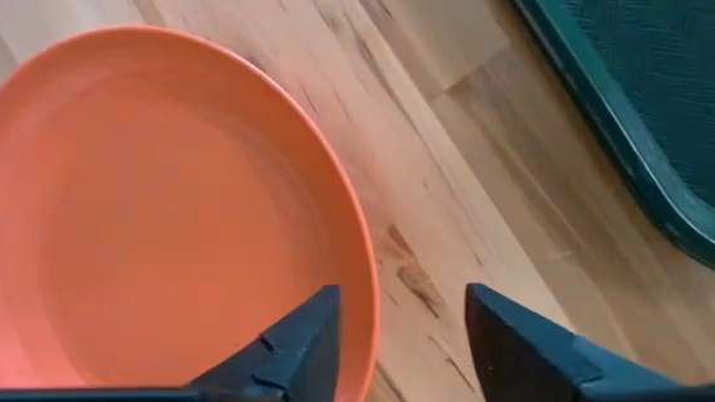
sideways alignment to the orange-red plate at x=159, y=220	5.0 inches to the left
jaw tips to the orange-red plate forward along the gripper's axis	4.7 inches
